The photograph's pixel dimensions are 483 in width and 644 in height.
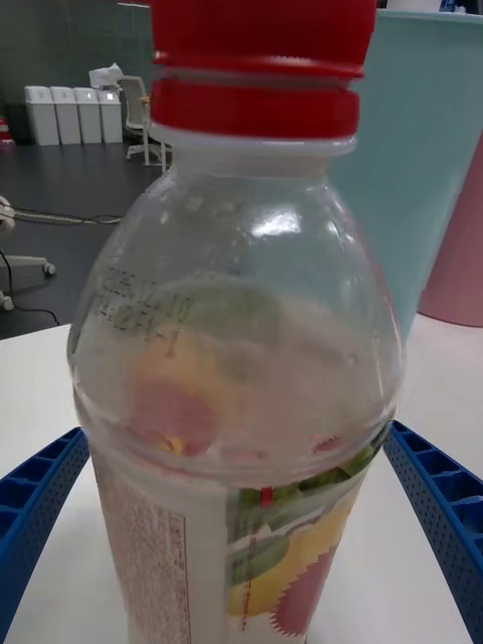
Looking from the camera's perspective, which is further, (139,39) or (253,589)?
(139,39)

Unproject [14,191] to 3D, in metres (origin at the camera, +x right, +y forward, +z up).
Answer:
(-2.039, 3.546, 1.200)

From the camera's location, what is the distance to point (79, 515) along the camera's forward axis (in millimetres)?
196

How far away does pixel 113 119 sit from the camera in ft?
17.90

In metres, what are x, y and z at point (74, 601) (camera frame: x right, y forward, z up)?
(-0.069, 0.164, -0.116)

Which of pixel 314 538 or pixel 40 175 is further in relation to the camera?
pixel 40 175

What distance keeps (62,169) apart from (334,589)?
4.99 m

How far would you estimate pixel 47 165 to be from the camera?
4522 millimetres

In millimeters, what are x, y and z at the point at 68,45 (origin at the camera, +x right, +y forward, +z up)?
(-2292, 5249, 3738)

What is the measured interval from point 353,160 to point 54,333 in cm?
25.8

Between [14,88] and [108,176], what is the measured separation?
2.33 metres

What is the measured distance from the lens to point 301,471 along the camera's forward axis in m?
0.07

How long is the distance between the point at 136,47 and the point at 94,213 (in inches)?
157.92

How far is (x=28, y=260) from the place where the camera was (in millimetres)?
2146

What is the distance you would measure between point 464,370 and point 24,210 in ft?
11.43

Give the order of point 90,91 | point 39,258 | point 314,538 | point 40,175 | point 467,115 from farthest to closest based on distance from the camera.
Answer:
point 90,91 > point 40,175 > point 39,258 > point 467,115 > point 314,538

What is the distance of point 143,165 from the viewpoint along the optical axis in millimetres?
4682

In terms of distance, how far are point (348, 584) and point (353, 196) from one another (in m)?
0.20

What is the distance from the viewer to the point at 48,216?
2985 millimetres

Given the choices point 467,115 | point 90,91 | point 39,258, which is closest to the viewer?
point 467,115

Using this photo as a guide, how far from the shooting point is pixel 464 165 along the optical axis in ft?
0.80

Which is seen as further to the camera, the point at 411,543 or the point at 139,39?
the point at 139,39

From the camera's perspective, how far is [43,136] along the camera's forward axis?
5.09 metres
